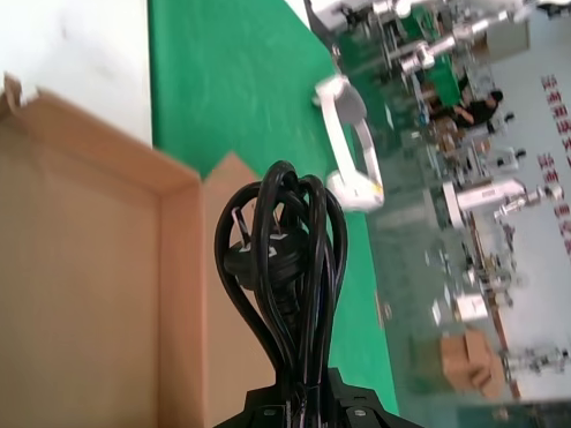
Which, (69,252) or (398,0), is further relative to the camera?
(398,0)

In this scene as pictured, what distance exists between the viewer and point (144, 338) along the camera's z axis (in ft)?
1.307

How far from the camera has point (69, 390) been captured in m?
0.324

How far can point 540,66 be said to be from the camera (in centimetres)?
674.6

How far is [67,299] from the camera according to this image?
0.343 metres

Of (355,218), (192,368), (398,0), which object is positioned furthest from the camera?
(398,0)

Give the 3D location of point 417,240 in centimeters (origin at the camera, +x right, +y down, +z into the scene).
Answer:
(137.2, 27.9, 470.7)

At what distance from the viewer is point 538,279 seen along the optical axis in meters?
6.198

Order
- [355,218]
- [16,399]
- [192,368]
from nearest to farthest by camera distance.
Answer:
[16,399], [192,368], [355,218]

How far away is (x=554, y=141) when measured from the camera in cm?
648.1

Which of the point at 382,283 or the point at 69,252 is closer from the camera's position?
the point at 69,252

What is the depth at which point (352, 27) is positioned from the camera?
8.370 feet

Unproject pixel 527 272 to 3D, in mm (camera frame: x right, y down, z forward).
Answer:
(3406, 828, 6275)

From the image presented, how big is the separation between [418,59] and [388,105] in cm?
248.5

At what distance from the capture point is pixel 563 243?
613.3 cm

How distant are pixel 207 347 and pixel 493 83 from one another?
770.5 centimetres

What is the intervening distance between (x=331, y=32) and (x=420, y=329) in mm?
2526

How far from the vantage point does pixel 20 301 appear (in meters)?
0.311

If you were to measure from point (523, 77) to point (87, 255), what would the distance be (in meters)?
7.774

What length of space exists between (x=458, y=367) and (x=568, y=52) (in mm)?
5368

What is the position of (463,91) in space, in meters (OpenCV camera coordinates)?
(2.720, -1.872, 6.931)

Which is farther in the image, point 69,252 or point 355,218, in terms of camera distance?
point 355,218

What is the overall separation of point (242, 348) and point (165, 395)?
10.3 cm
